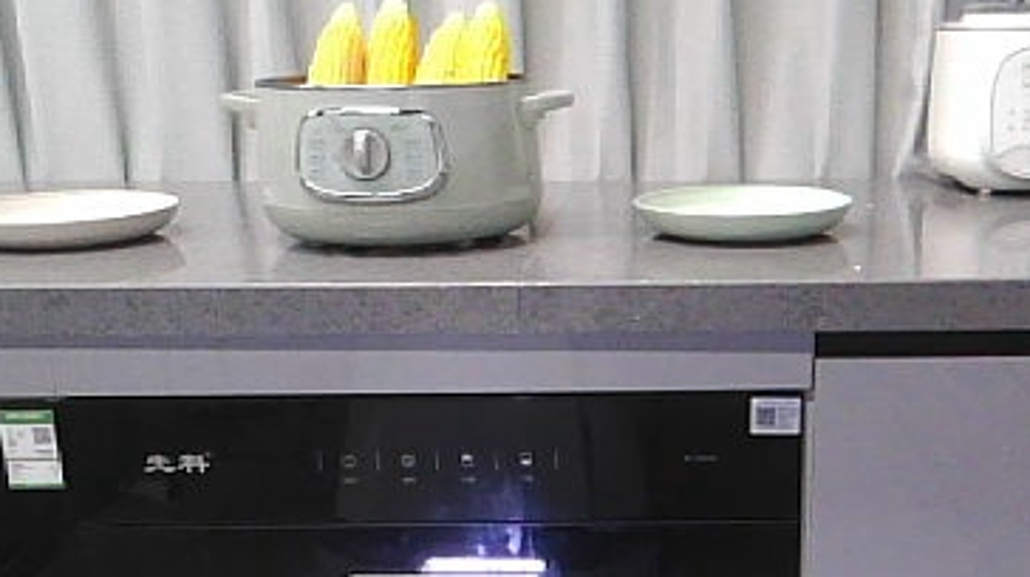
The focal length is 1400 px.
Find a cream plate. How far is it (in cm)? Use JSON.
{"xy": [69, 219], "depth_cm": 118.9}
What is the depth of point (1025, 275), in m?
1.075
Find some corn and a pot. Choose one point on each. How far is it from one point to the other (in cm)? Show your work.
Corn: pixel (338, 63), depth ≈ 125.8 cm
Pot: pixel (363, 162), depth ≈ 112.2 cm
Offset across the image ≈ 13.1 cm
Depth offset = 125.8 − 112.2 = 13.6 cm
Total distance = √(offset across the image² + depth offset²) = √(13.1² + 13.6²) = 18.9 cm
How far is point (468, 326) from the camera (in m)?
1.073
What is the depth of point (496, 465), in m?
1.124
